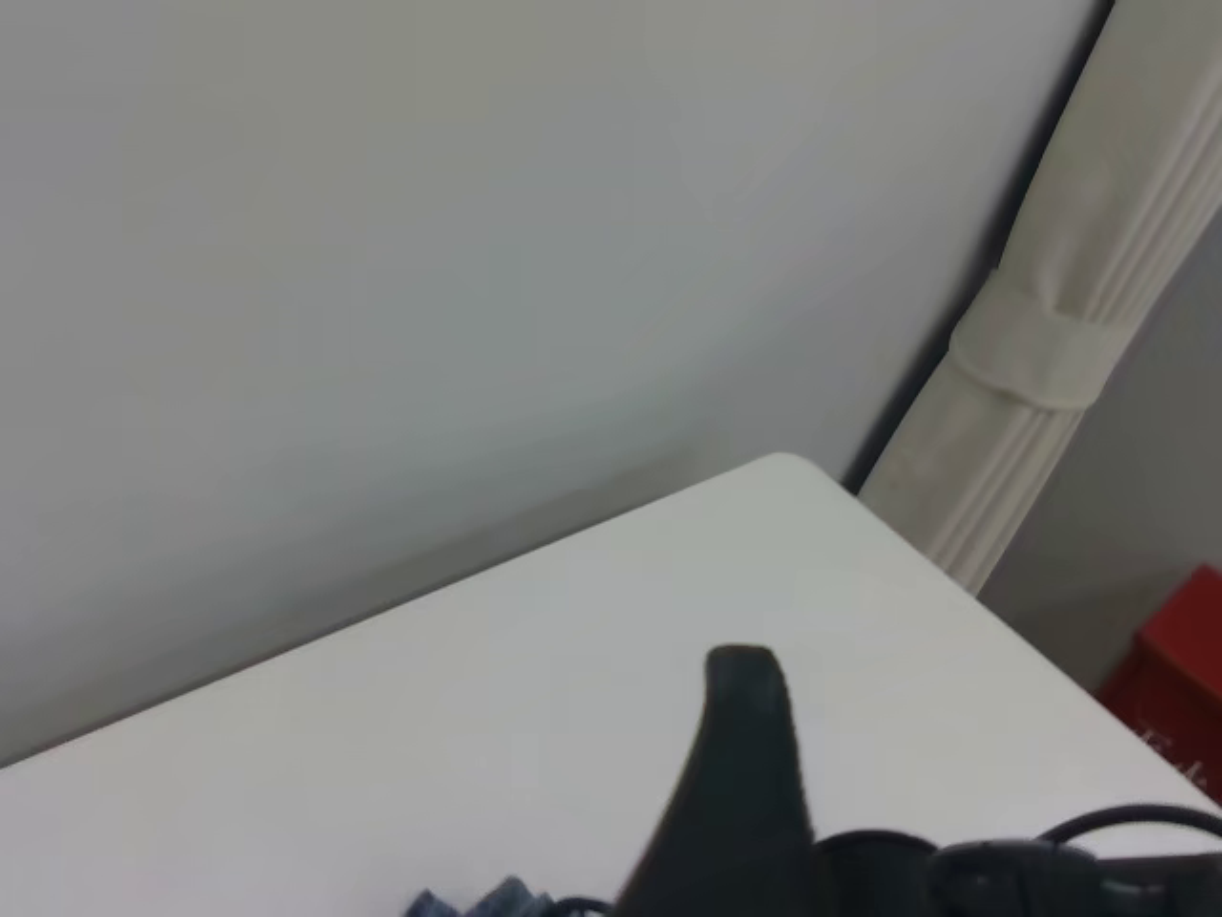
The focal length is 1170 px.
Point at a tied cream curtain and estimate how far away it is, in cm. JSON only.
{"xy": [1041, 344], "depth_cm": 123.2}
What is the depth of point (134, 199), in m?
0.511
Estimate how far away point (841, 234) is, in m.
0.998
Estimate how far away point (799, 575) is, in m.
0.867
